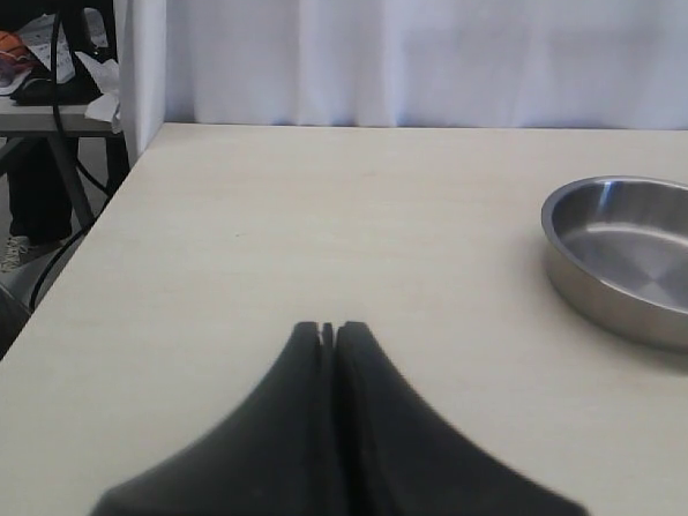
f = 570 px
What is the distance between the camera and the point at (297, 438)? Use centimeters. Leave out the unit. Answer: 7
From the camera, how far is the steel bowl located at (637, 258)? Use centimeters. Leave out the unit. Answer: 45
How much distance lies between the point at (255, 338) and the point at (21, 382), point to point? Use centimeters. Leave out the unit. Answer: 15
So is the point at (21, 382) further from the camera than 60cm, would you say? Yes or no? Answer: No.
